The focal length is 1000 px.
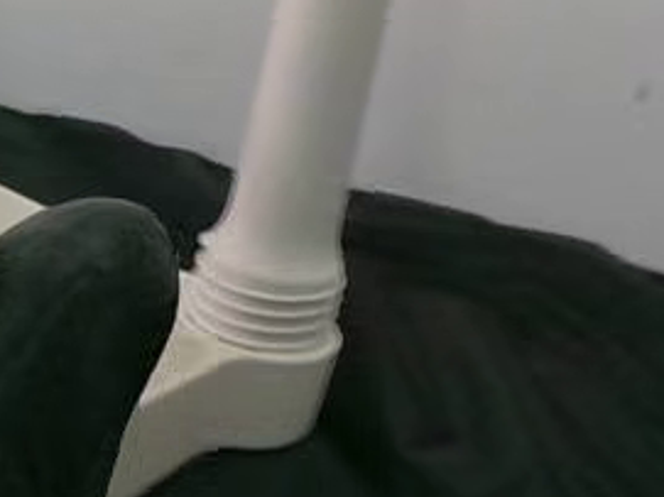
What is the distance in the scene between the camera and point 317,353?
327mm

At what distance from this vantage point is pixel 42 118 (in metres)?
0.592

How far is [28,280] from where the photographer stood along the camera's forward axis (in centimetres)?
7.7

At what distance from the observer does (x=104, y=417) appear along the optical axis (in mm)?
82

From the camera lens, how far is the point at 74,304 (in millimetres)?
78

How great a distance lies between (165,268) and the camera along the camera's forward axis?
0.099 metres

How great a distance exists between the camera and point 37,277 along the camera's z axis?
0.077 metres
